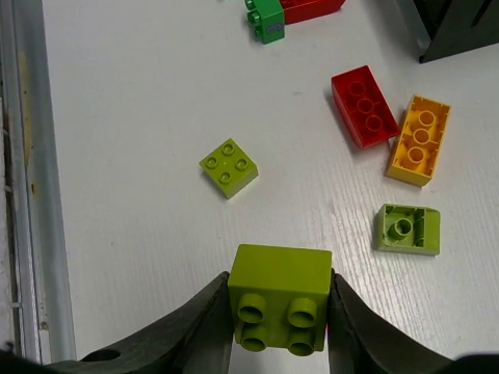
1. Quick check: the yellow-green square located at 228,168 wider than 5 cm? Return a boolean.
false
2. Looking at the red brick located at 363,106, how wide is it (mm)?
roughly 37 mm
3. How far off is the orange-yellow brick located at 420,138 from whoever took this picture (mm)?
roughly 322 mm
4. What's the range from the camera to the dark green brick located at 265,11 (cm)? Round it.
roughly 32 cm
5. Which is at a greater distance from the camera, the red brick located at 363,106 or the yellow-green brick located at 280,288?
the red brick
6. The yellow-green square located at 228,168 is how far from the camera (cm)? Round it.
roughly 31 cm
